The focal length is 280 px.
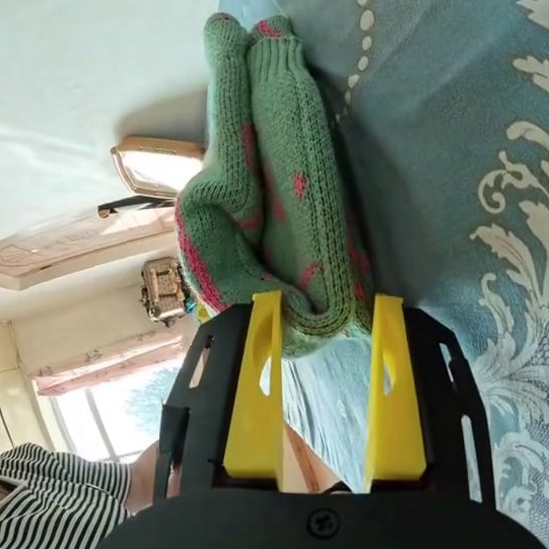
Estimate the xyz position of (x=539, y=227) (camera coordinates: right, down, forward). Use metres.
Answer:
(0.091, -0.019, 0.070)

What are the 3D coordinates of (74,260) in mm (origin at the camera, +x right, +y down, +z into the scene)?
(-1605, -145, 2005)

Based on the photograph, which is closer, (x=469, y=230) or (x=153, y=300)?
(x=469, y=230)

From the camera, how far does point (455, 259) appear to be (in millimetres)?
112

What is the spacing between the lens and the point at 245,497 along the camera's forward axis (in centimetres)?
4.5

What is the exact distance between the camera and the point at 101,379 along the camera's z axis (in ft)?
9.290

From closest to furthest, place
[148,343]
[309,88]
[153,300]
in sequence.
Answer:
[309,88], [153,300], [148,343]

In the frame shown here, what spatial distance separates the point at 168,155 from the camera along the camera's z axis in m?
0.837

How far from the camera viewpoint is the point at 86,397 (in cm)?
292.9

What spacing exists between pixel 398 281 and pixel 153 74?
79.0 cm

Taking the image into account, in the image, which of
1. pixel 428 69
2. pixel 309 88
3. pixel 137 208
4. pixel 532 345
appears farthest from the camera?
pixel 137 208

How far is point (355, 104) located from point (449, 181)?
90mm

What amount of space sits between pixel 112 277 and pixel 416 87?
2960mm

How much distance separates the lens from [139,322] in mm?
3033

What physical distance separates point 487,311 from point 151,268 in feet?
8.424

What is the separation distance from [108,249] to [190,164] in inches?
60.82

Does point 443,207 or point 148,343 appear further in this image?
point 148,343

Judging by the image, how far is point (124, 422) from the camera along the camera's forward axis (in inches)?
118.83

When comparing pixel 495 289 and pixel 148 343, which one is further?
pixel 148 343

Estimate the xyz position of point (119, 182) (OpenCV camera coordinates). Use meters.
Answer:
(-0.654, -0.388, 1.084)

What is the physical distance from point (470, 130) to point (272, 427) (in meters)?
0.130

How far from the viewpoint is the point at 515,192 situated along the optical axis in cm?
7.7

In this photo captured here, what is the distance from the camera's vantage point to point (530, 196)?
72mm
